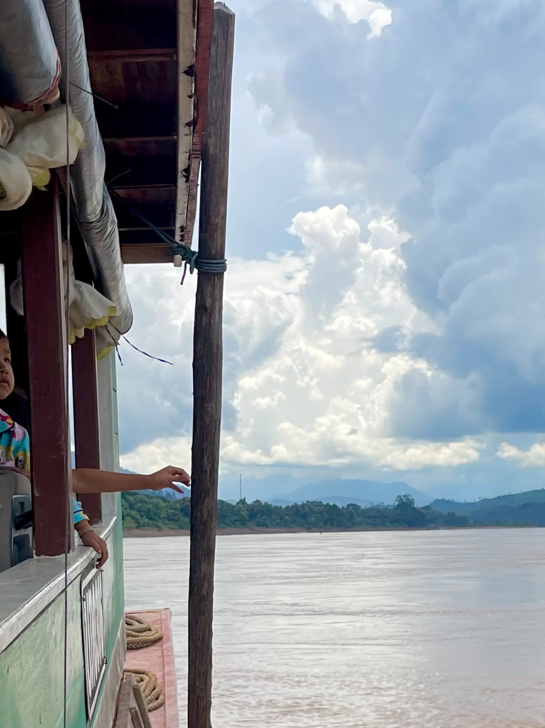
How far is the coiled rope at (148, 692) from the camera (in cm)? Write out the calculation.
Edge pixels: (127, 668), (154, 710)
Actual size ≈ 35.6 cm
Size in the image = √((154 − 127)² + (710 − 668)²) = 50 px
Focal length ≈ 1000 px
Distance = focal length × actual size ÷ size in the image = 1000 × 35.6 ÷ 50 = 712.0 cm
